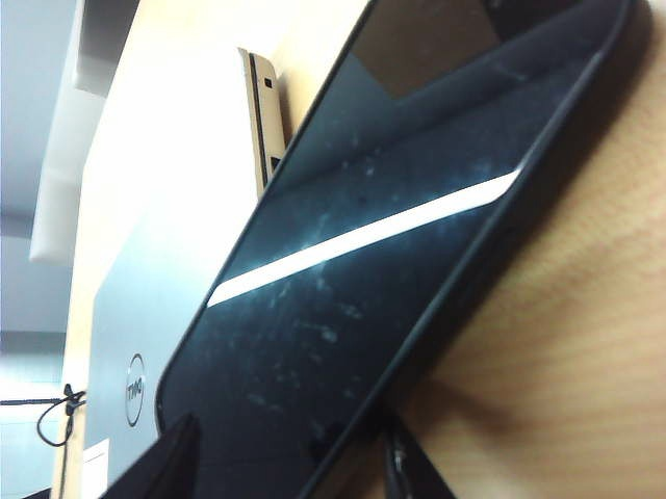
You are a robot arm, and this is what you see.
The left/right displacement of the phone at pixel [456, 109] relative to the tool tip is 33 mm to the right.
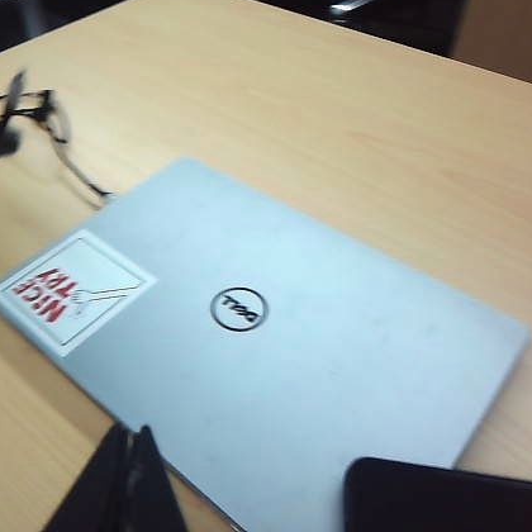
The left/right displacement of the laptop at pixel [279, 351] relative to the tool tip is 66 mm to the right.
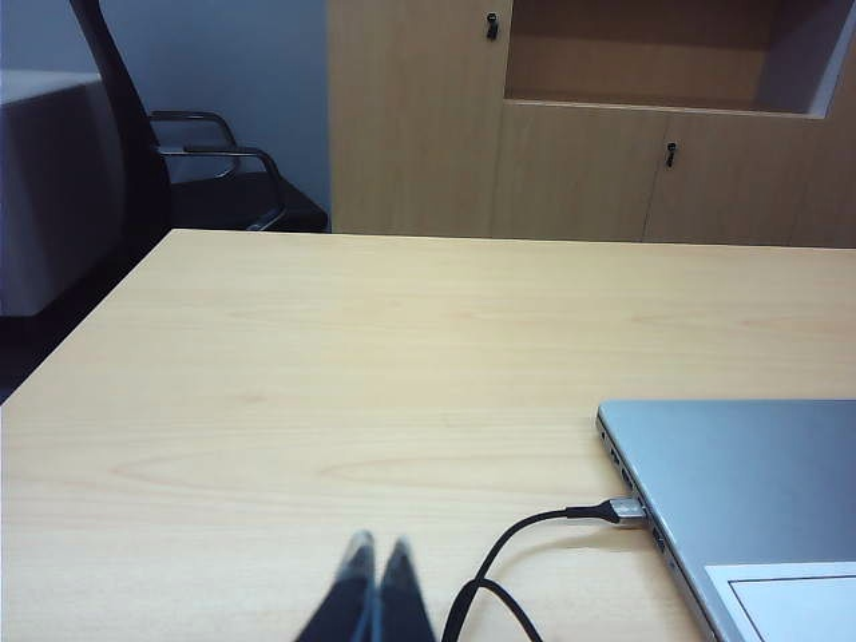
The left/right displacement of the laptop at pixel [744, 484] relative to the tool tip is 171 mm to the right.
